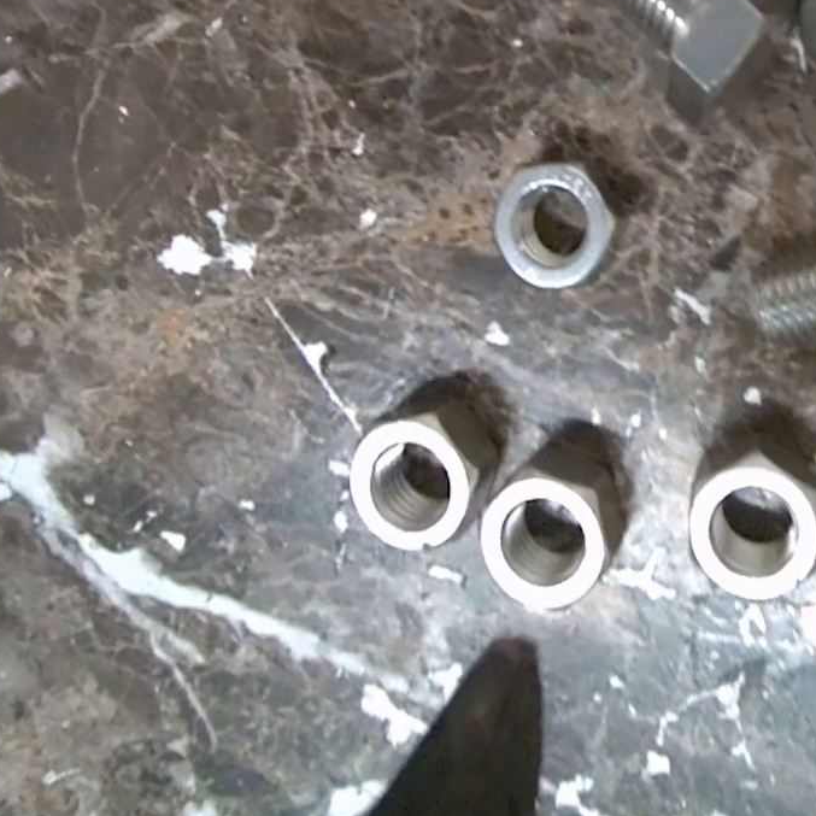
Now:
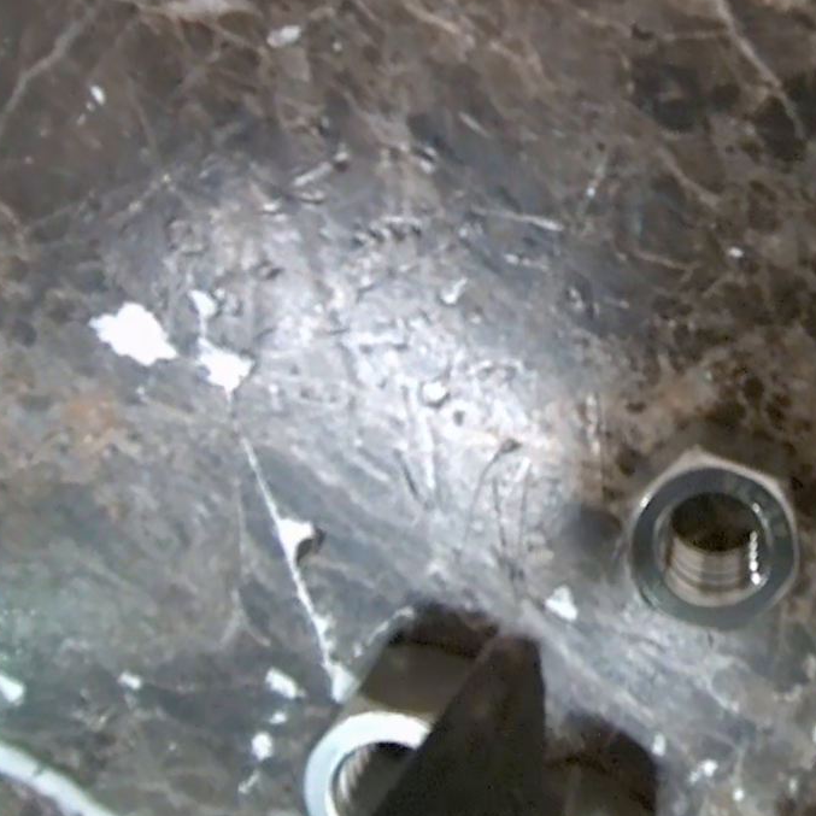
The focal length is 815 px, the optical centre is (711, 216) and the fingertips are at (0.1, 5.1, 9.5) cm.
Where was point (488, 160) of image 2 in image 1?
[352, 50]
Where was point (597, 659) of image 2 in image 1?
[533, 366]
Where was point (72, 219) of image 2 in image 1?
[130, 196]
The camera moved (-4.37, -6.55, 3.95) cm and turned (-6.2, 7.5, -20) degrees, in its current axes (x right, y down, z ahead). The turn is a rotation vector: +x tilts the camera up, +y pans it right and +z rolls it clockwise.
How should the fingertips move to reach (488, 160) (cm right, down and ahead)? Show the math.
In image 1: (352, 50)
Lens distortion: small
Without the rotation = (352, 50) rotated by (6.2, -7.5, 20) degrees = (307, -203)
Disparity in y = -203 − 160 = -363 px
Pixels from centre = -203 − 216 = -419 px
Depth = (focal length × move down − pixels from centre × move ahead) ÷ disparity = (815 × (-6.55) − (-419) × 3.95) ÷ (-363) = (-5338.25 − (-1655.05)) ÷ (-363) = -3683.2 ÷ (-363) = 10.1 cm
Right of the camera = (x − centre x) × depth ÷ focal length = (488 − 711) × 10.1 ÷ 815 = -2.8 cm
Down from the camera = (y − centre y) × depth ÷ focal length = (160 − 216) × 10.1 ÷ 815 = -0.7 cm
Offset = (right, down, depth) − fingertips = (-2.8, -0.7, 10.1) − (0.1, 5.1, 9.5) = (-2.9, -5.8, 0.6) cm
If I closed now, would that point be between the fingertips? no
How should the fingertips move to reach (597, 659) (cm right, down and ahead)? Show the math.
In image 1: (533, 366)
Lens distortion: small
Without the rotation = (533, 366) rotated by (6.2, -7.5, 20) degrees = (394, 192)
Disparity in y = 192 − 659 = -467 px
Pixels from centre = 192 − 216 = -24 px
Depth = (focal length × move down − pixels from centre × move ahead) ÷ disparity = (815 × (-6.55) − (-24) × 3.95) ÷ (-467) = (-5338.25 − (-94.8)) ÷ (-467) = -5243.45 ÷ (-467) = 11.2 cm
Right of the camera ≈ -1.6 cm
Down from the camera ≈ 5.7 cm
Offset = (right, down, depth) − fingertips = (-1.6, 5.7, 11.2) − (0.1, 5.1, 9.5) = (-1.7, 0.6, 1.7) cm
If I closed now, would that point be between the fingertips? maybe
